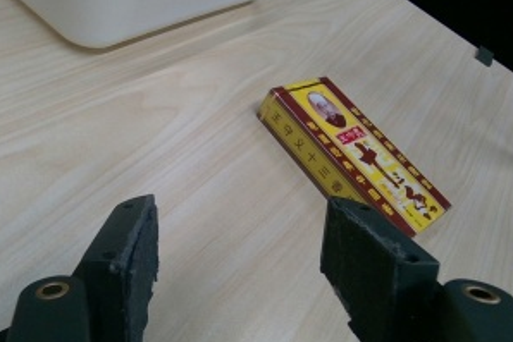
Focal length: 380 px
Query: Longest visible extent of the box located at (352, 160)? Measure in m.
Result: 0.12 m
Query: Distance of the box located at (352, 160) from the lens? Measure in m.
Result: 0.22 m
